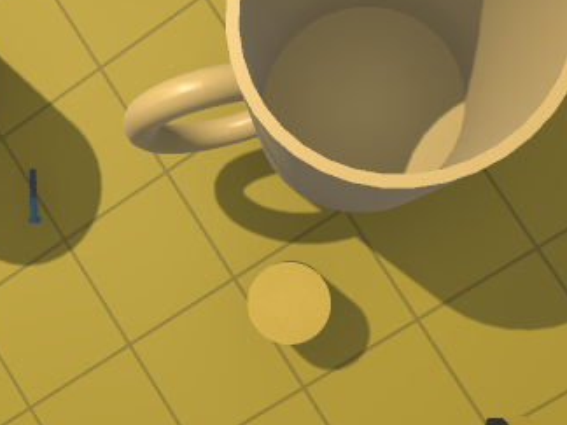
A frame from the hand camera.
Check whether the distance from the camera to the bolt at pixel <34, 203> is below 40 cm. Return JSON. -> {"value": true}
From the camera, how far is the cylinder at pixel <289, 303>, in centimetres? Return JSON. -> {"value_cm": 22.7}
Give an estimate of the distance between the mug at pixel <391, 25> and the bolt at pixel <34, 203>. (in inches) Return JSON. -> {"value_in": 5.9}
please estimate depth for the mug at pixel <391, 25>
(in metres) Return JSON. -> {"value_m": 0.261}
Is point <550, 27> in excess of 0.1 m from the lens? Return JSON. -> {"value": true}
